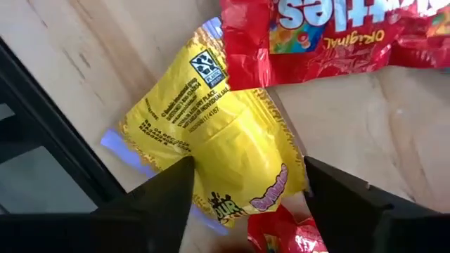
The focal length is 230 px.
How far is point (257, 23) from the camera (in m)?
0.075
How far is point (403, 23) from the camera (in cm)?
7.6
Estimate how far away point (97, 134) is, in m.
0.108
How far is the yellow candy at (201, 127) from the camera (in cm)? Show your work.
Real size ≈ 6.5 cm
Edges: (165, 72), (258, 213)
Size in pixels = √((258 - 165)² + (213 - 72)²) = 169 px
Distance = focal length · real size / size in pixels = 230 · 6.5 / 169 = 8.8 cm
